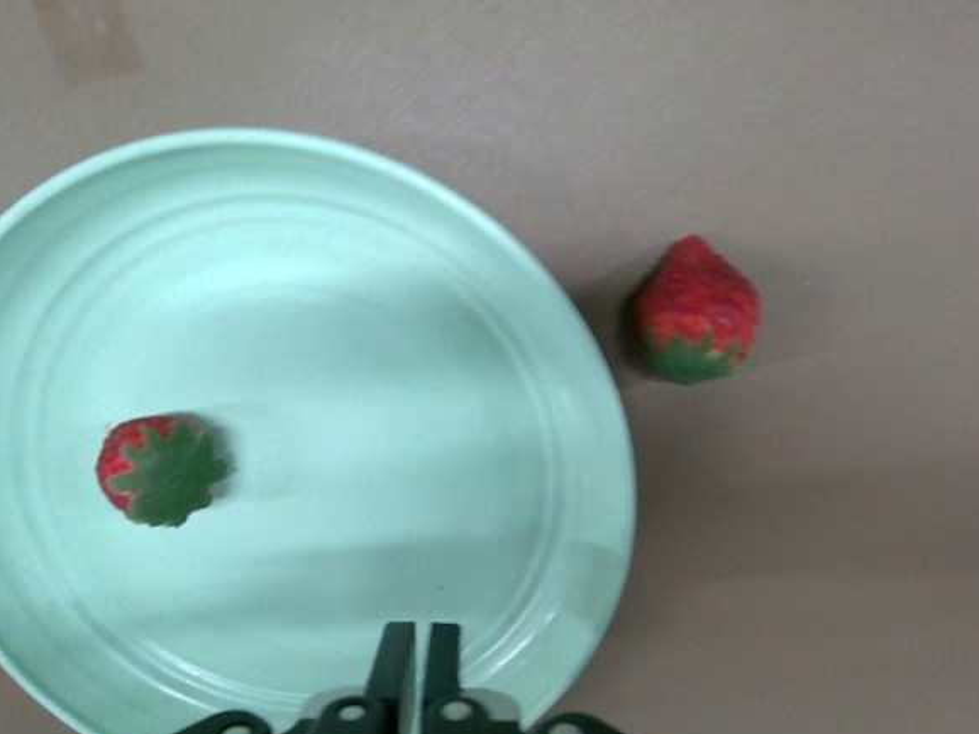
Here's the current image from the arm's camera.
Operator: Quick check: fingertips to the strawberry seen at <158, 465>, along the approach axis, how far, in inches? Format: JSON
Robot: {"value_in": 0.8}
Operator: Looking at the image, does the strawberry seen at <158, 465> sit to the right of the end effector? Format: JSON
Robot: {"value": false}
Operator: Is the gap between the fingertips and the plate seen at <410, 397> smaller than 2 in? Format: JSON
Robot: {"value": false}
